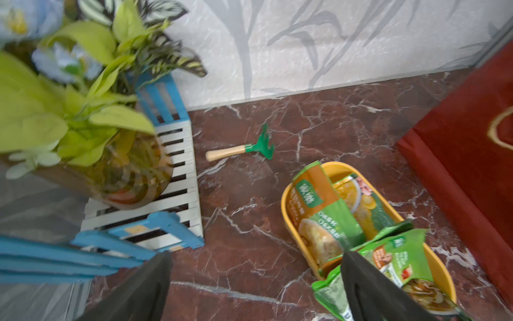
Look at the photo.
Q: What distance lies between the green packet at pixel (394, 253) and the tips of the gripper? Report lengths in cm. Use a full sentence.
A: The distance separating the green packet at pixel (394, 253) from the fingertips is 23.7 centimeters.
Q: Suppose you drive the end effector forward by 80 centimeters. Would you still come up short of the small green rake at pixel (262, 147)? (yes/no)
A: No.
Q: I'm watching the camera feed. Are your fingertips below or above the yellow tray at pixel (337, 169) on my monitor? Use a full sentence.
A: The fingertips appear below the yellow tray at pixel (337, 169) in the picture.
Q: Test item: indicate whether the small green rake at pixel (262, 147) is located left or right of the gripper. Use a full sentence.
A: To grasp the small green rake at pixel (262, 147), the jaws have to slide right.
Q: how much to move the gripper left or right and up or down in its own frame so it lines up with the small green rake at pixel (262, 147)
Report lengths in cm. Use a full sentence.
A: To line the gripper up with the small green rake at pixel (262, 147) in its own frame, it should move 1.8 centimeters right and 8.3 centimeters down.
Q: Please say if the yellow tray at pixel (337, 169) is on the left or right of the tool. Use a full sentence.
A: In this image, the yellow tray at pixel (337, 169) sits on the gripper's right.
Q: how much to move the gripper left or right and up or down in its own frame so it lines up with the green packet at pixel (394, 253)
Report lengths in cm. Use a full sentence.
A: To line the gripper up with the green packet at pixel (394, 253) in its own frame, it should move 18.1 centimeters right and 12.0 centimeters down.
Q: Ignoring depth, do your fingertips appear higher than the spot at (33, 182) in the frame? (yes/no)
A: No.
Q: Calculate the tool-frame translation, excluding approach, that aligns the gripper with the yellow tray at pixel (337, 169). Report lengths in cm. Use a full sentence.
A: To line the gripper up with the yellow tray at pixel (337, 169) in its own frame, it should move 15.8 centimeters right and 8.5 centimeters down.
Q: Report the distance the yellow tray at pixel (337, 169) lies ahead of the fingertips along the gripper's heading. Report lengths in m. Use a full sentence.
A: Ignoring sideways offset, the yellow tray at pixel (337, 169) is ahead of the fingertips along the approach axis by 0.237 meters.
